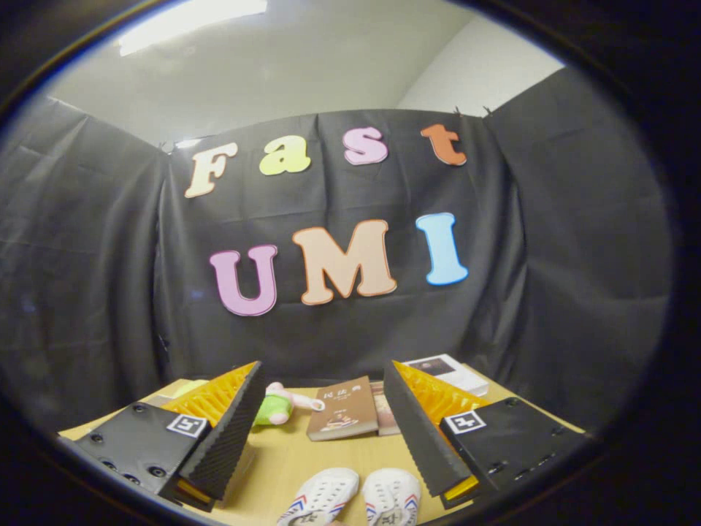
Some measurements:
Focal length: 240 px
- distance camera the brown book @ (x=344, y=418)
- Around 17.7 inches.
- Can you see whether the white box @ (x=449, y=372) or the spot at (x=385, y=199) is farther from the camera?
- The spot at (x=385, y=199) is further away.
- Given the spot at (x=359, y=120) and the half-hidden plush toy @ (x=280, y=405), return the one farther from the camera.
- The more distant is the spot at (x=359, y=120).
